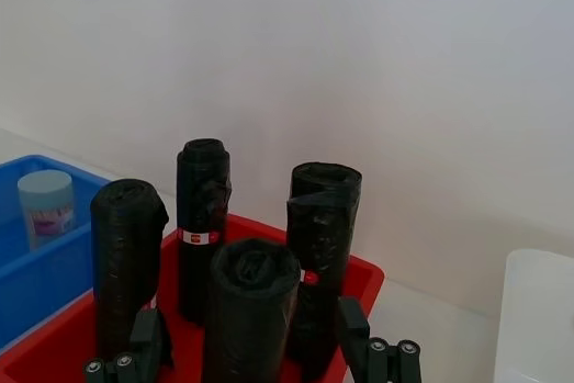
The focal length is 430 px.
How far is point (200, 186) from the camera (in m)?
0.317
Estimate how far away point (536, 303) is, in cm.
31.8
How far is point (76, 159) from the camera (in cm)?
66.2
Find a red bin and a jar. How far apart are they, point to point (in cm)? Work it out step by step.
Red bin: pixel (43, 361), depth: about 26.7 cm
Jar: pixel (45, 210), depth: about 41.0 cm
Gap across the image: about 10.5 cm
Depth gap = 41.0 - 26.7 = 14.3 cm
Distance = sqrt(gap across the image^2 + depth gap^2) = sqrt(10.5^2 + 14.3^2) = 17.7 cm
